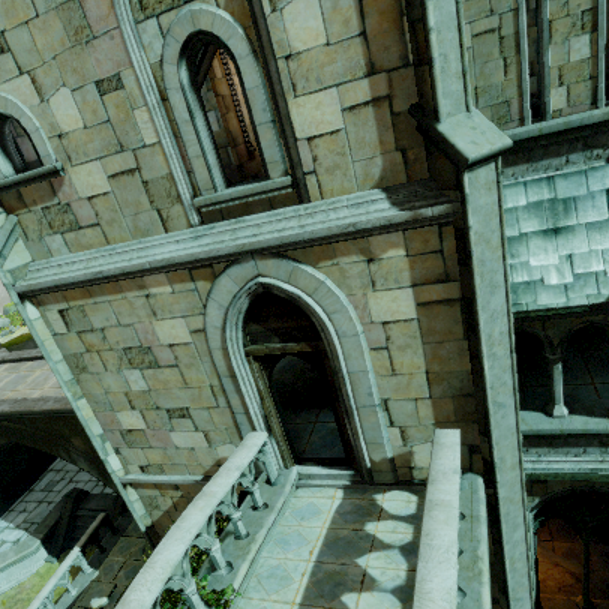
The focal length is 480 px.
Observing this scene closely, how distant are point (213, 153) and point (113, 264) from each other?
244cm

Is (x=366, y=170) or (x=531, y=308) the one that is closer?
(x=366, y=170)

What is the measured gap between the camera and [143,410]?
8.94 metres

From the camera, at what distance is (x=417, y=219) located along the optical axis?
5.98m

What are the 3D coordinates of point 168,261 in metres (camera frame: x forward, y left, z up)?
(7.14, 2.04, 0.61)

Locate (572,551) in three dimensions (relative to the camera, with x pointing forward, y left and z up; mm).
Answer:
(12419, -6971, -6483)

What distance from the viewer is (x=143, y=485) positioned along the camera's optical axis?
10003mm

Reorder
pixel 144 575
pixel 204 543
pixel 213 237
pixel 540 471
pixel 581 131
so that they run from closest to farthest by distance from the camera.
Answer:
pixel 144 575, pixel 204 543, pixel 213 237, pixel 581 131, pixel 540 471

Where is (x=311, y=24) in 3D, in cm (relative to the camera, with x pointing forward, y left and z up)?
(568, -6, 314)

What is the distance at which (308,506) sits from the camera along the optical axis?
8053mm

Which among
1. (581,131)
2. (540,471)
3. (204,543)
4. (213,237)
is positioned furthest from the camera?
(540,471)

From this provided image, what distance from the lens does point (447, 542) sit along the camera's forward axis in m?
4.79

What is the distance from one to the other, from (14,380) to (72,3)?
571 inches

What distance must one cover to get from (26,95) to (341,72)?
4.60m

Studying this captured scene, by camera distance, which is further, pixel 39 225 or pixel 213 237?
pixel 39 225

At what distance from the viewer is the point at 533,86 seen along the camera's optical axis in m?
10.3

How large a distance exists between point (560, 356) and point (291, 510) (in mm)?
5120

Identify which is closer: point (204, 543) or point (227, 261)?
point (204, 543)

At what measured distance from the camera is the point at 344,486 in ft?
27.0

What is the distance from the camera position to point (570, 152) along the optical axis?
7.72 metres

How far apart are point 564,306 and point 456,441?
2.66 metres

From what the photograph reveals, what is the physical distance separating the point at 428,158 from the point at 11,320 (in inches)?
1821

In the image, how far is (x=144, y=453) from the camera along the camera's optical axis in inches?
375
